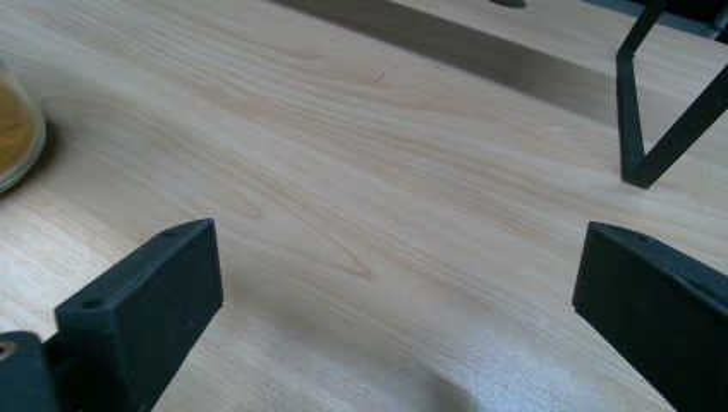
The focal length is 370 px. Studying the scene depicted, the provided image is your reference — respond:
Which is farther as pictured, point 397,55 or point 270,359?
point 397,55

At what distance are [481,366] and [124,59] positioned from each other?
162 mm

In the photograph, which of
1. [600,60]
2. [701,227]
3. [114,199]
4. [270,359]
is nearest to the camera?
[270,359]

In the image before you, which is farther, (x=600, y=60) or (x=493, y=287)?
(x=600, y=60)

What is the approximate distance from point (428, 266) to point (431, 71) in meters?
0.111

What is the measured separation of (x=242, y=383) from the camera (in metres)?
0.074

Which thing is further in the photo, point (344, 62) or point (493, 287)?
point (344, 62)

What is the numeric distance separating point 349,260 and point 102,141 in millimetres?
83

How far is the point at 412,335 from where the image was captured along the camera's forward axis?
8.6 cm

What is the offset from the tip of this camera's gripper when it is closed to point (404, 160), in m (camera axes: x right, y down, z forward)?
(0.005, -0.022, 0.016)

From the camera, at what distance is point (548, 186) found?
13.2 centimetres

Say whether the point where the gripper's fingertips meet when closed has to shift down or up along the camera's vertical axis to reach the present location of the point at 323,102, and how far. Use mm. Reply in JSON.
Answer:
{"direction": "up", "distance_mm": 47}

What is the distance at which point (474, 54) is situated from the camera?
0.646ft

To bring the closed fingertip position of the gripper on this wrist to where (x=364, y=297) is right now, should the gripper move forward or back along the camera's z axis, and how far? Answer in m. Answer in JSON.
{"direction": "back", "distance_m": 0.021}

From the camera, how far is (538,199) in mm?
126

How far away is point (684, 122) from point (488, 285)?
88 millimetres

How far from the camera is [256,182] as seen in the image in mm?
111

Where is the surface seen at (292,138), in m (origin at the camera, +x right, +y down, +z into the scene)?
(-0.024, -0.023, 0.127)

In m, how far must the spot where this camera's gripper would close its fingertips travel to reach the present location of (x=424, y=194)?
0.016

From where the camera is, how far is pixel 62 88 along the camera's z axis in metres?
0.125

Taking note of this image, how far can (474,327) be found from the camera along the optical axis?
90 mm

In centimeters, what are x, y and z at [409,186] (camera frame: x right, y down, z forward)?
(1.5, -0.6, 12.0)

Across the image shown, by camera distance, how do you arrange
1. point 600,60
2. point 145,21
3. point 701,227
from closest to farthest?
point 701,227
point 145,21
point 600,60

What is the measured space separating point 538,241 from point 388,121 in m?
0.068

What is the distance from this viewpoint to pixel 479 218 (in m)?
0.116

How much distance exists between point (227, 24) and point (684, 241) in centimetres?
20.4

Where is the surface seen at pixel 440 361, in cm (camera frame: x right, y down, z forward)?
(1.7, 3.5, 8.3)
